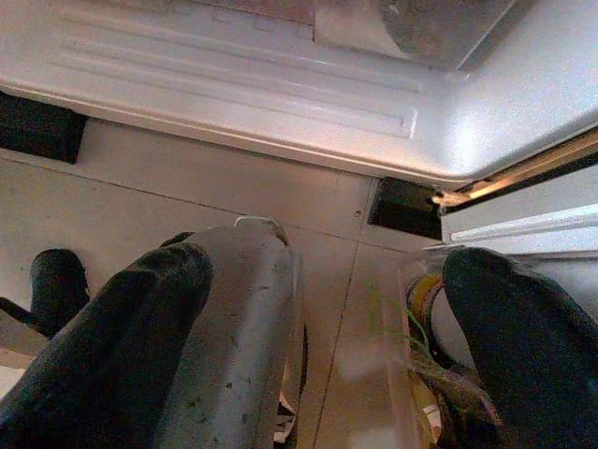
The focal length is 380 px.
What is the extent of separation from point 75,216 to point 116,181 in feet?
0.260

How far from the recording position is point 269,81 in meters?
0.433

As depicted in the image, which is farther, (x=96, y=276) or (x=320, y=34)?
(x=96, y=276)

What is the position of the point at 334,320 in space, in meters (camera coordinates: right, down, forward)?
(0.050, 0.144, 0.542)

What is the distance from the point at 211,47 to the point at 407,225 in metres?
0.332

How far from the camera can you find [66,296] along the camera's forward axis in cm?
50.8

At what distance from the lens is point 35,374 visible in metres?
0.057

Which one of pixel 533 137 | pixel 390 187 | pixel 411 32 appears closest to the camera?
pixel 533 137

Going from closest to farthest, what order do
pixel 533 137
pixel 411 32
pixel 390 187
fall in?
pixel 533 137, pixel 411 32, pixel 390 187

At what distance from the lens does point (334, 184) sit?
21.11 inches

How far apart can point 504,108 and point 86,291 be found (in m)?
0.572

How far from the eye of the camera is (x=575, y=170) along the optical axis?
25.1cm

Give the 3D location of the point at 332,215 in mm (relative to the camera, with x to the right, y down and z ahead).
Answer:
(46, -6, 539)

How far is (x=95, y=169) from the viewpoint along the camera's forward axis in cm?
54.7

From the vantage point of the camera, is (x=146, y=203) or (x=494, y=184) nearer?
(x=494, y=184)

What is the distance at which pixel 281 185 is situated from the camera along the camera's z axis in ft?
1.754

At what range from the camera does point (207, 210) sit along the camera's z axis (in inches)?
21.14

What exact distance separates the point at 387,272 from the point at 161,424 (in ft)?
1.586

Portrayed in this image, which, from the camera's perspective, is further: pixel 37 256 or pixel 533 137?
pixel 37 256

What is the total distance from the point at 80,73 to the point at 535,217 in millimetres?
496

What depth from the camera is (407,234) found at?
1.760 ft

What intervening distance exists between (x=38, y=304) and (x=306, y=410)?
39.4 cm

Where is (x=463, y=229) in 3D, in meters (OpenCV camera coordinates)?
(0.169, 0.010, 0.389)
